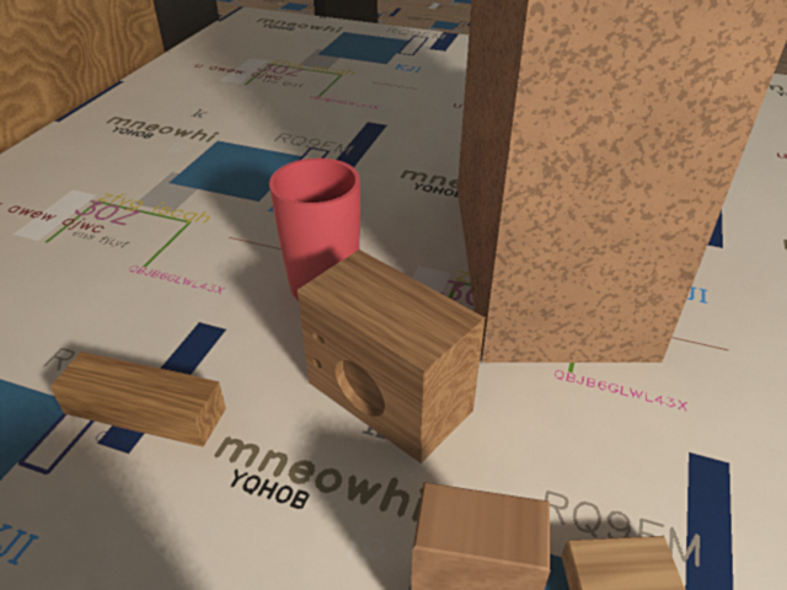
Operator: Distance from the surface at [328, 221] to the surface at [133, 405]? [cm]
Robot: 13.1
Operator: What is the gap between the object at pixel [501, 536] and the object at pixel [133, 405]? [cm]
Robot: 11.6
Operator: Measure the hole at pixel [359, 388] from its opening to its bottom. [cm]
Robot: 0.5
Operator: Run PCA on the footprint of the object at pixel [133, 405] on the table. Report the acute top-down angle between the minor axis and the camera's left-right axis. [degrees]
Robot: 75
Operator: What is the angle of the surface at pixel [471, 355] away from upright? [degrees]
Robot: 0
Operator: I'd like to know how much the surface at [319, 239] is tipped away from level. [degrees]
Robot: 88
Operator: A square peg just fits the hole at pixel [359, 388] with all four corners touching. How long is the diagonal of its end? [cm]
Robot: 3.2
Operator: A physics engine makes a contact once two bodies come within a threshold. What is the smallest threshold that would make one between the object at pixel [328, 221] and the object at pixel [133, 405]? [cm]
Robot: 8.3
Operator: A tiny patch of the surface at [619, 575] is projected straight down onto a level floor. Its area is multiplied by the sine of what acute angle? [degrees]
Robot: 90
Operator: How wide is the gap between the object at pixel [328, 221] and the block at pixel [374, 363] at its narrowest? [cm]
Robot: 3.1
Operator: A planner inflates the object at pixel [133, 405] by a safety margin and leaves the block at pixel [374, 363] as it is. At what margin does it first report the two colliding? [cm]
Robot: 4.3
